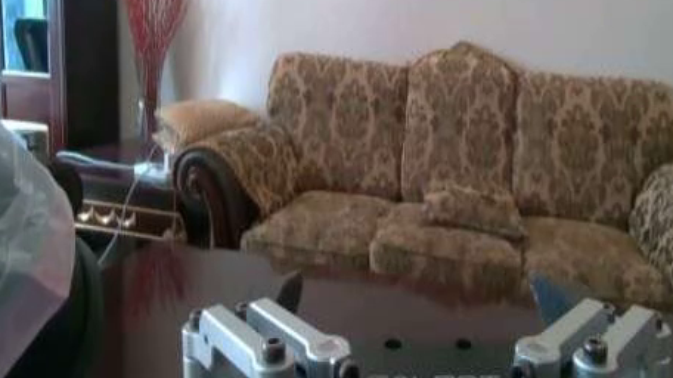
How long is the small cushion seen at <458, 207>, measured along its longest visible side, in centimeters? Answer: about 38.9 cm
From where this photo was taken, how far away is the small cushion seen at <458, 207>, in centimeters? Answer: about 194.9 cm
